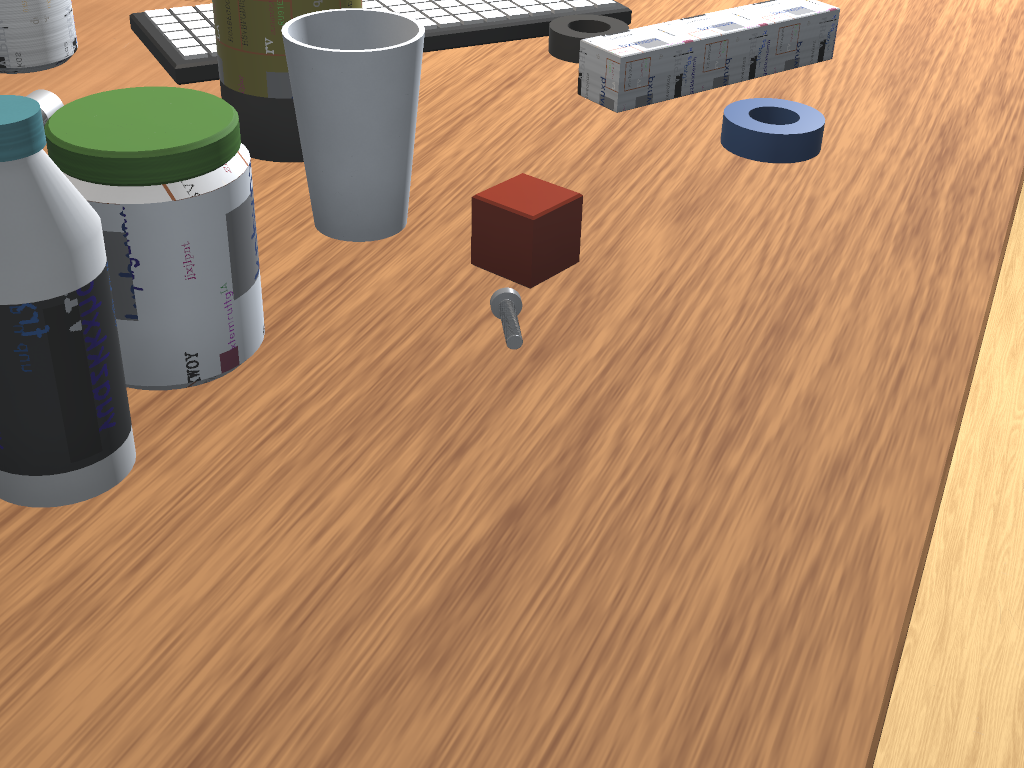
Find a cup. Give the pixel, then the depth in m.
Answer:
[356, 116], 0.665 m

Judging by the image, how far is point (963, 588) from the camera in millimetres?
1447

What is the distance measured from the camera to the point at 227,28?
30.25 inches

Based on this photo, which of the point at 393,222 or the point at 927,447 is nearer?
the point at 927,447

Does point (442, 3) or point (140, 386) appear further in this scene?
point (442, 3)

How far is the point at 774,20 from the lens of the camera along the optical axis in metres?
0.939

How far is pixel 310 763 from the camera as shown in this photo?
0.406 m

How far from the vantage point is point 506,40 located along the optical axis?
3.272ft

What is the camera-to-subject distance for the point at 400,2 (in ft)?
3.344

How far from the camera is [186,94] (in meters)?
0.577

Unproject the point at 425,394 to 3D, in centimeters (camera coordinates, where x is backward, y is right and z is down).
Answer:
(-58.4, -3.8, 0.5)

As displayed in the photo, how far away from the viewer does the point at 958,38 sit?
1.042m

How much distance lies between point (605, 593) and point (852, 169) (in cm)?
43.2

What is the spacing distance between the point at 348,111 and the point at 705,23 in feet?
1.185

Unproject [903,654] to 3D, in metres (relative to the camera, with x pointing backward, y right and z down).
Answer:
(-1.357, 0.399, 0.276)

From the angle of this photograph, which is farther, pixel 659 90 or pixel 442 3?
pixel 442 3

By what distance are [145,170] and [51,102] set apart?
32.4 centimetres

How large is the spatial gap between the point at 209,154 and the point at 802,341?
0.940 ft
